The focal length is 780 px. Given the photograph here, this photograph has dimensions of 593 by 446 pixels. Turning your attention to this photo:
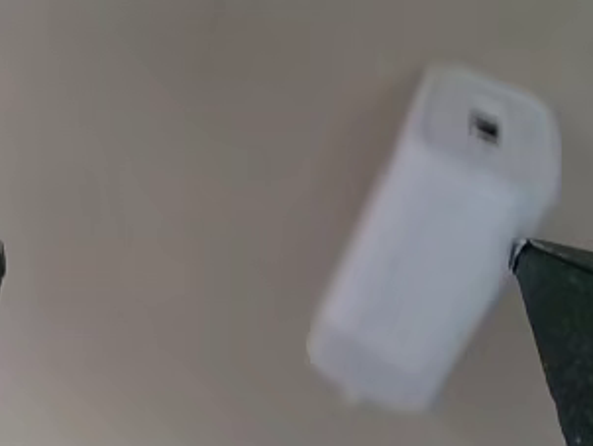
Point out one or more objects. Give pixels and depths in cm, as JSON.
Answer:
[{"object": "white charger", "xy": [434, 236], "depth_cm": 11.6}]

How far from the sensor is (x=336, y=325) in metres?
0.129

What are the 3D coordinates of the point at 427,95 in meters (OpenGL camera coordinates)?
(0.020, 0.020, -0.124)

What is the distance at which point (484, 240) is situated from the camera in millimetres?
114

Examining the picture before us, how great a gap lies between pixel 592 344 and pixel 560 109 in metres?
0.049

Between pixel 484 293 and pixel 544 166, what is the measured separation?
20 millimetres

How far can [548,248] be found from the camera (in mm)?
103

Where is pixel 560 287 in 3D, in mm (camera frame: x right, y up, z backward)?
(31, -8, -98)

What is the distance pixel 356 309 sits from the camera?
126 millimetres

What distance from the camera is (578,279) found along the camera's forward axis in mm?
94

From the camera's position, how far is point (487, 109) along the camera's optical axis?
0.123 m

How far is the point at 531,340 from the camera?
140 millimetres

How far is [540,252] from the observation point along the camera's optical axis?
0.103 m
